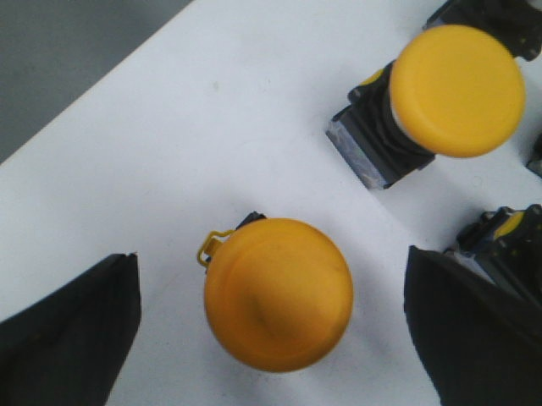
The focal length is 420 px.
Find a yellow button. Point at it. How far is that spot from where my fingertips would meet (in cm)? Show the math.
Where the fingertips would meet: at (270, 304), depth ≈ 11.6 cm
Yellow button: at (458, 88), depth ≈ 11.7 cm
Ahead = object depth - fingertip depth = 11.7 - 11.6 = 0.1 cm
Right of the fingertips ≈ 5.2 cm
Down from the fingertips ≈ -6.0 cm
Distance = sqrt(ahead^2 + right^2 + down^2) = sqrt(0.1^2 + 5.2^2 + (-6.0)^2) = 7.9 cm
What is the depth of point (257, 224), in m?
0.109
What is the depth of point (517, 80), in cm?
11.9
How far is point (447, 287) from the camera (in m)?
0.095
